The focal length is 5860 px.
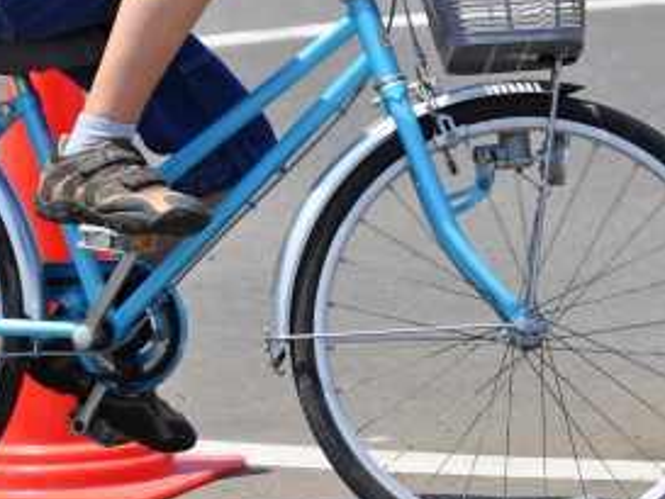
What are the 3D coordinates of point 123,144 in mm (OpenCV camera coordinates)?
(-381, -190, 10656)

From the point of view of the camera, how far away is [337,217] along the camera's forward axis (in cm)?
1071

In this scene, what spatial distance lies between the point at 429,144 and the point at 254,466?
5.52 ft

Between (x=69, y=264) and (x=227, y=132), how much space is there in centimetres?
56

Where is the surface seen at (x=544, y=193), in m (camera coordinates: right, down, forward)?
(0.39, -0.10, 10.85)

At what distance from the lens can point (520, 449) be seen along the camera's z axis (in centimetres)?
1232

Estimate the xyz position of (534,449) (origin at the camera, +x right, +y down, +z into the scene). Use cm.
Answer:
(42, 42, 1230)

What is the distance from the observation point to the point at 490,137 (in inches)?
431

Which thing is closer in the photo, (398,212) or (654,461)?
(654,461)

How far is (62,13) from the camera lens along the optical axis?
10679 millimetres

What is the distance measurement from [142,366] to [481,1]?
1.19 metres

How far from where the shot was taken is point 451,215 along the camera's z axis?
428 inches

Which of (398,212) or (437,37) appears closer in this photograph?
(437,37)

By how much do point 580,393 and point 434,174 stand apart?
221cm

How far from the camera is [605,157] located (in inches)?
588

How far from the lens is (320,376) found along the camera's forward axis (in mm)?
10780

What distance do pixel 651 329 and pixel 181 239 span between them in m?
3.28

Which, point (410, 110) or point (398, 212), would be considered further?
point (398, 212)

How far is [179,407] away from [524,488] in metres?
1.80

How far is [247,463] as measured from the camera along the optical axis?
12320 mm

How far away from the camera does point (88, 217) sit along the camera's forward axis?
10693 millimetres
